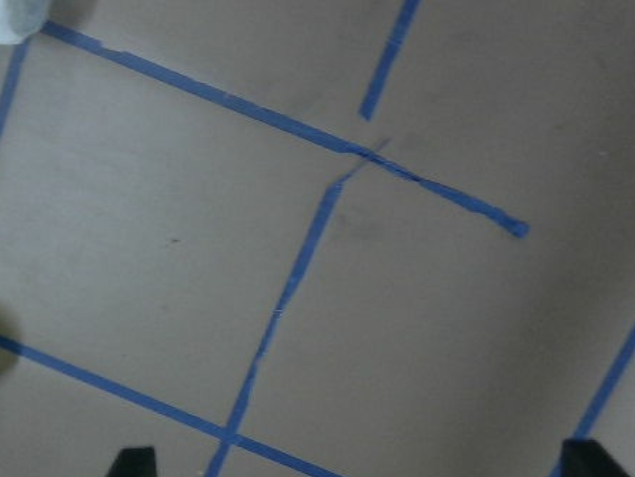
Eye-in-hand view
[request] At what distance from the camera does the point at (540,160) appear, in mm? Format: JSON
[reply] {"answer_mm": 455}
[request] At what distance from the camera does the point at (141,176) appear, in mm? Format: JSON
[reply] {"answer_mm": 480}
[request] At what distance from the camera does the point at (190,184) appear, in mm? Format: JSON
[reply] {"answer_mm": 479}
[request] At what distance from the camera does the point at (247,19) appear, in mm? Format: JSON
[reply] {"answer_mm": 450}
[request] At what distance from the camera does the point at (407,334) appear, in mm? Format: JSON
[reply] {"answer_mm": 491}
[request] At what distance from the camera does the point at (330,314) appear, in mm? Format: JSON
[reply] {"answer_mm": 493}
